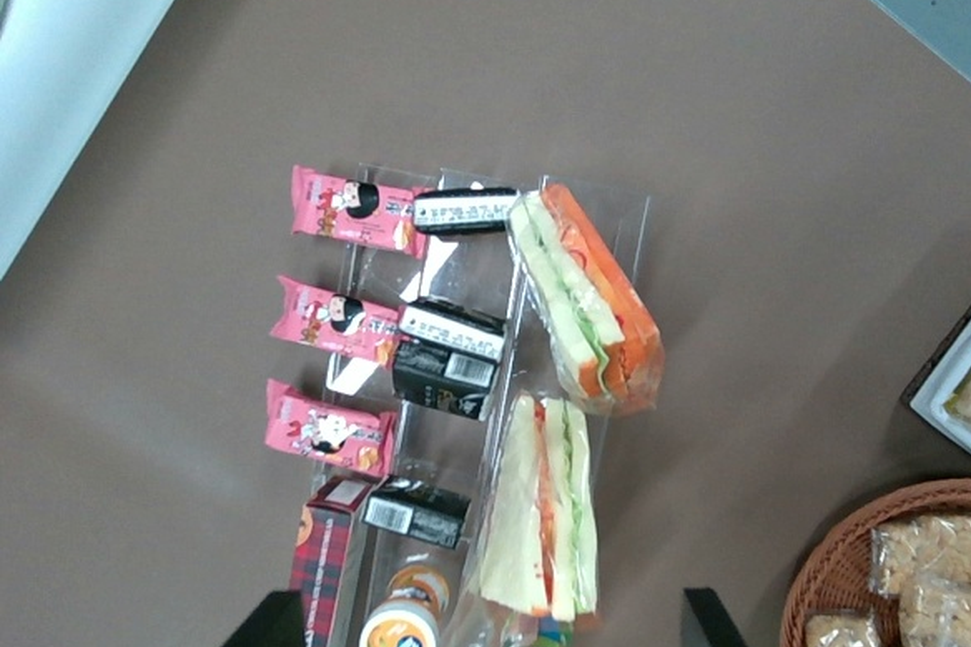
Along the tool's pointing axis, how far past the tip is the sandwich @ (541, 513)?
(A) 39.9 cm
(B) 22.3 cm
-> B
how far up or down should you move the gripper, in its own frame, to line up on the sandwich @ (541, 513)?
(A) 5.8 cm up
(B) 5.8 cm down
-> B
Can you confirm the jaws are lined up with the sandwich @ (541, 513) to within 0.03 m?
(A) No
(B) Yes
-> A
